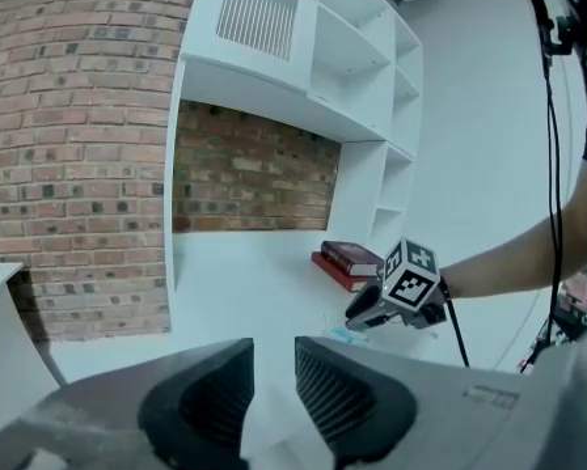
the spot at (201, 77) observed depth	0.354 m
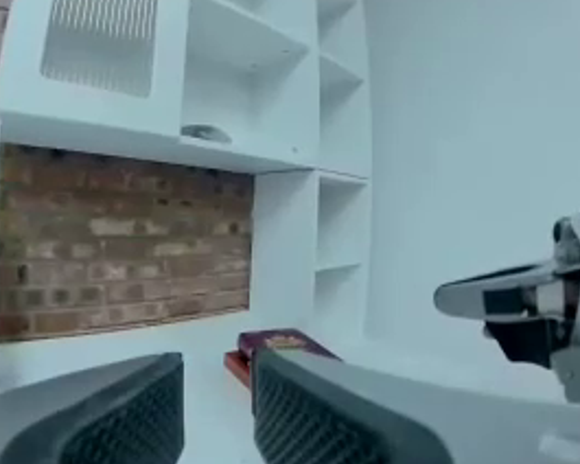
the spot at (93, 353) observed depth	0.658 m
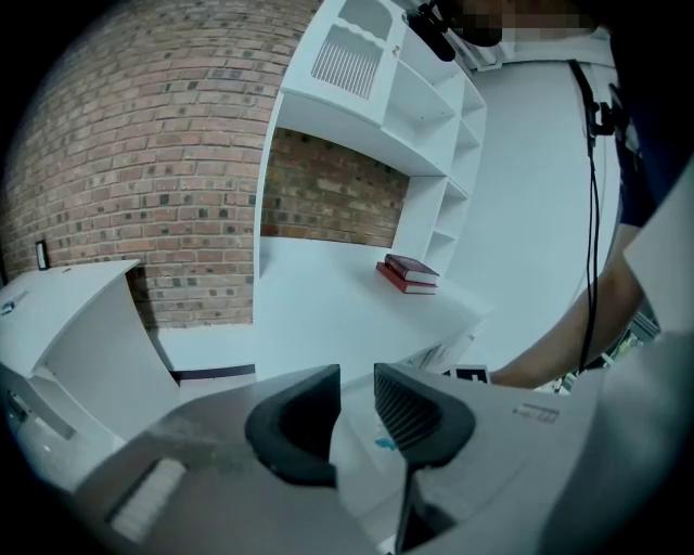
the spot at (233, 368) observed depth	0.616 m
